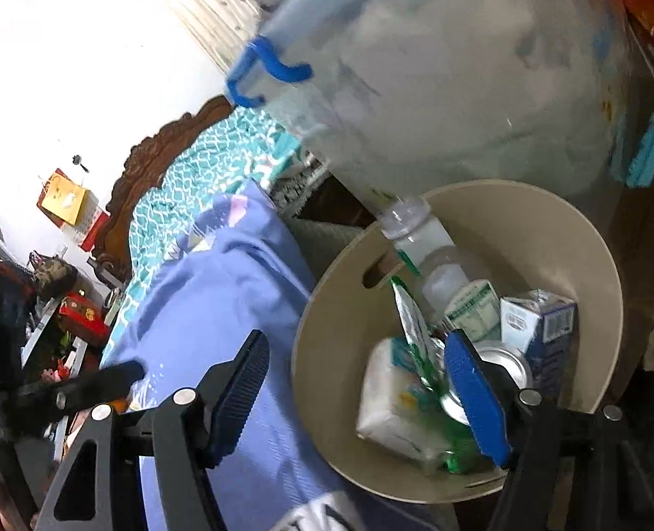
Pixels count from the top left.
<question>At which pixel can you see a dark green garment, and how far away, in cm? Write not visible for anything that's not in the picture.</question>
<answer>not visible</answer>
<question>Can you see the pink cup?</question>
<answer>no</answer>
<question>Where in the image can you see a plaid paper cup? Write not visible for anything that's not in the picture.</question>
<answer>not visible</answer>
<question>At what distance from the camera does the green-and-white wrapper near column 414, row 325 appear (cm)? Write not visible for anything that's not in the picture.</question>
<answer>Roughly 19.6 cm from the viewpoint.</answer>
